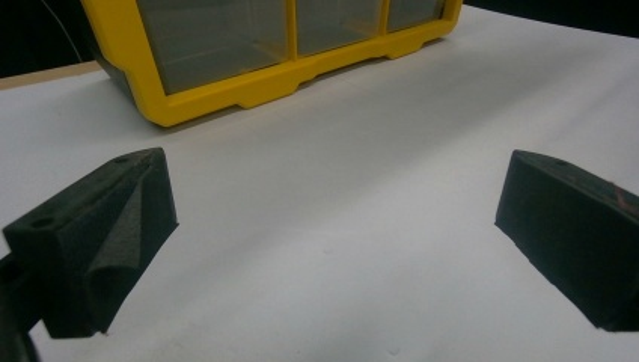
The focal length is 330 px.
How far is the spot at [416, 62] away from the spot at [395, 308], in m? About 0.305 m apart.
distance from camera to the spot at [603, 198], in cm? Maybe 6.4 cm.
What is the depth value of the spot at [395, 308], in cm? I'd estimate 14.4 cm.
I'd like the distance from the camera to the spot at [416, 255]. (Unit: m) Maybe 0.166 m.
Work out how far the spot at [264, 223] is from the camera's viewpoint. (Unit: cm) Looks like 18.1 cm.
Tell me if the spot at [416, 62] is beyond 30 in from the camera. No.
